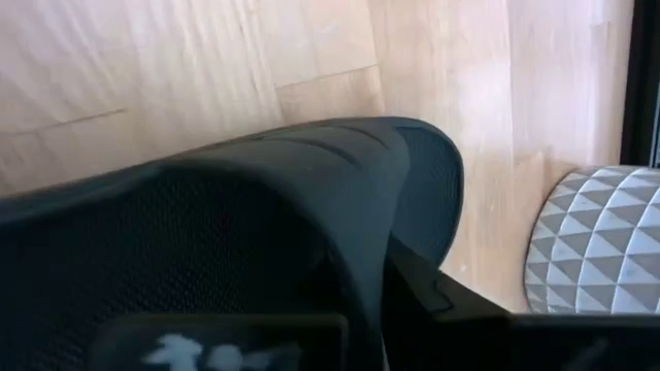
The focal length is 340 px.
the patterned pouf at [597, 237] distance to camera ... 201 millimeters
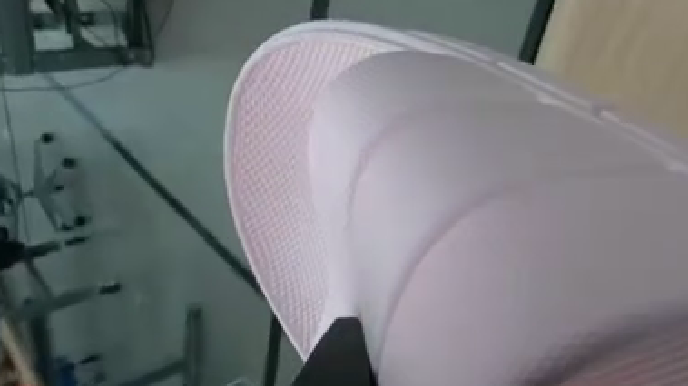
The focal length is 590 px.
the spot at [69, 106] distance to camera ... 3385 millimeters
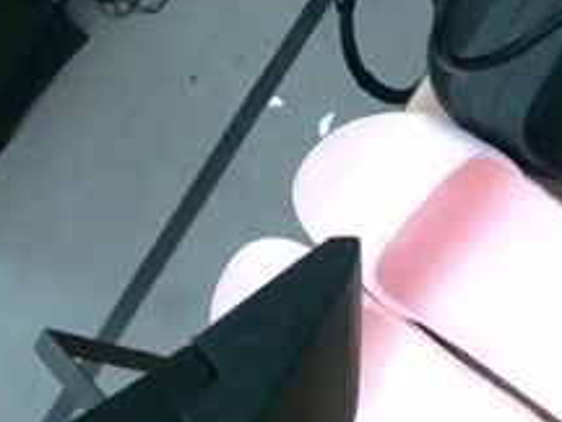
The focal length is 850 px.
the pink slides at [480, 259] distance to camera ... 402 millimeters
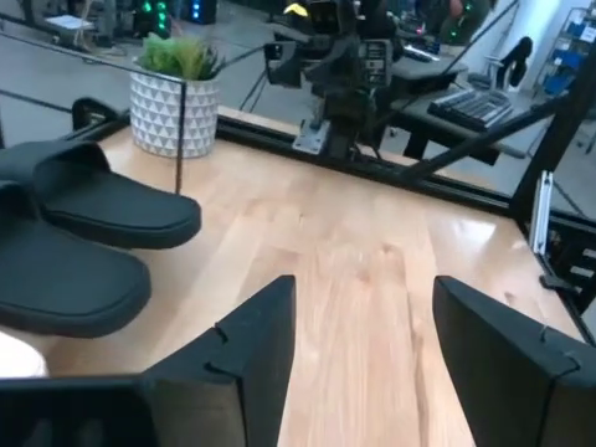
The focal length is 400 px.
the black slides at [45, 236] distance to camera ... 332 millimeters
